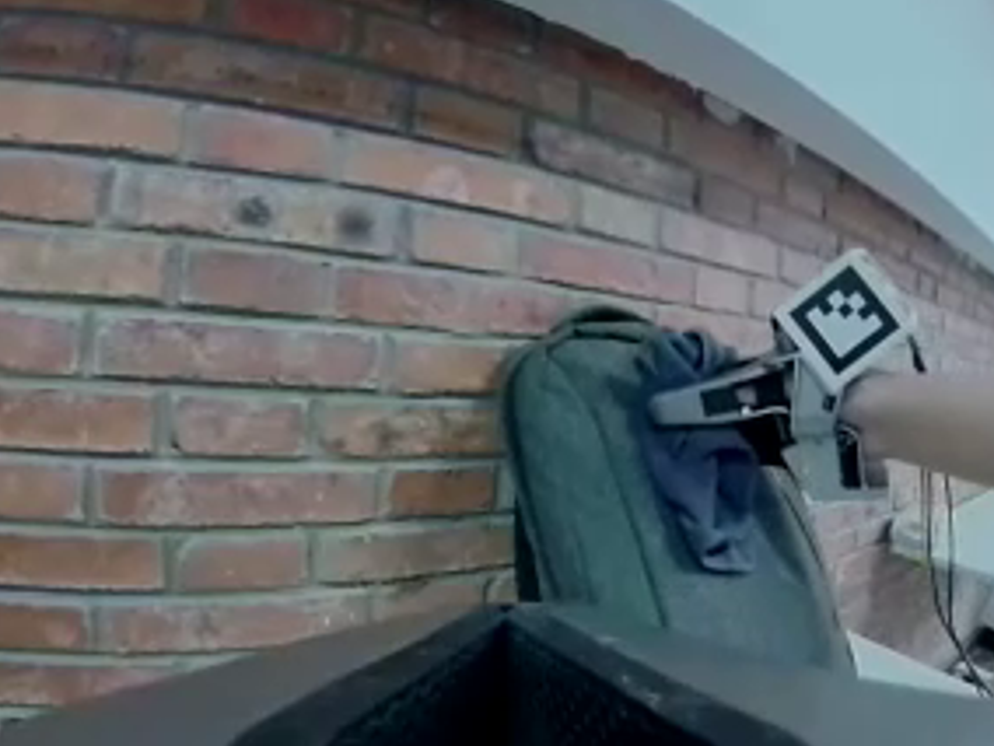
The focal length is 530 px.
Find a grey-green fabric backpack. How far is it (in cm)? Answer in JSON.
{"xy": [600, 537], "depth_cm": 33.9}
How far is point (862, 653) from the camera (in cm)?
53.1
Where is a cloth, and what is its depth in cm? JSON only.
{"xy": [701, 471], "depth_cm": 37.4}
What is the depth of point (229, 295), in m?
0.391
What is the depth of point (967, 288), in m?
1.092
